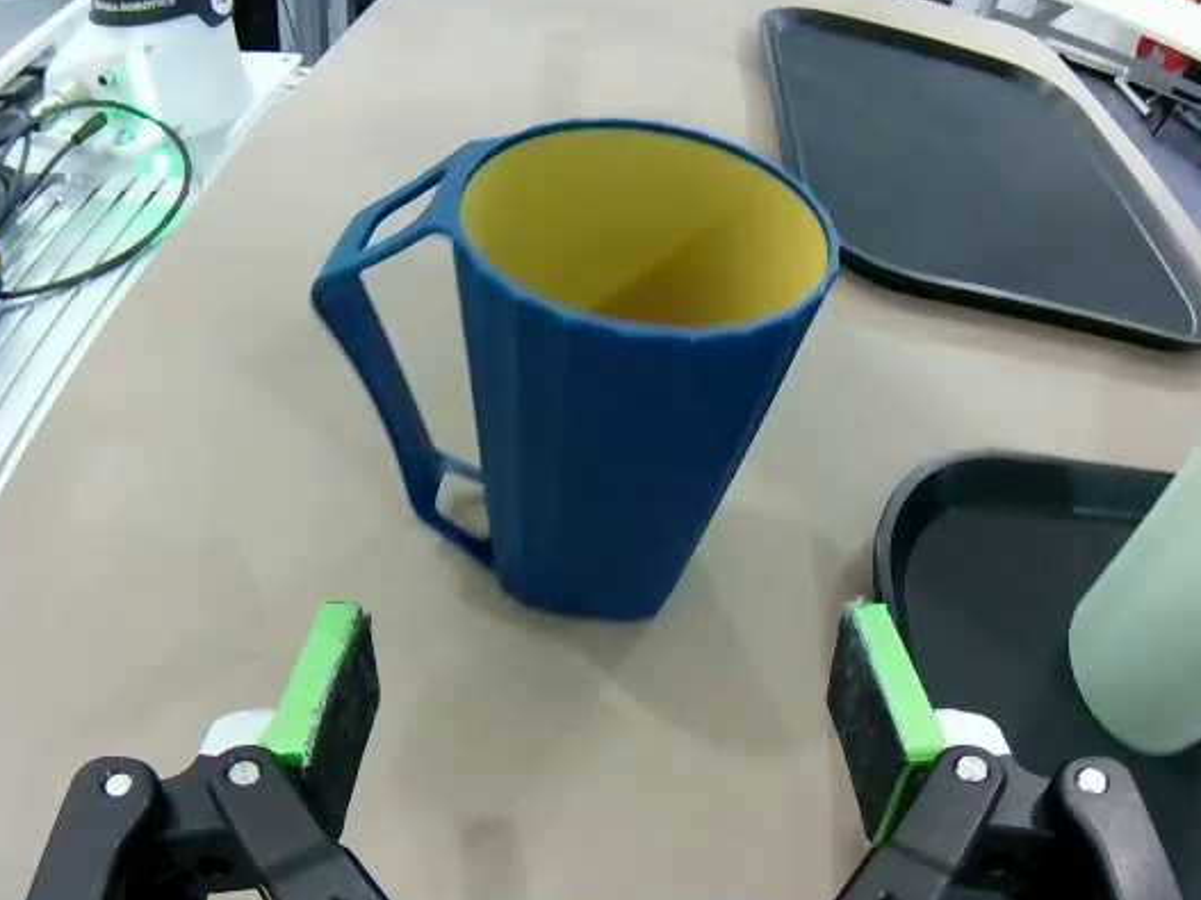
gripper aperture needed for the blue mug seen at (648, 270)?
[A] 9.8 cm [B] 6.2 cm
A
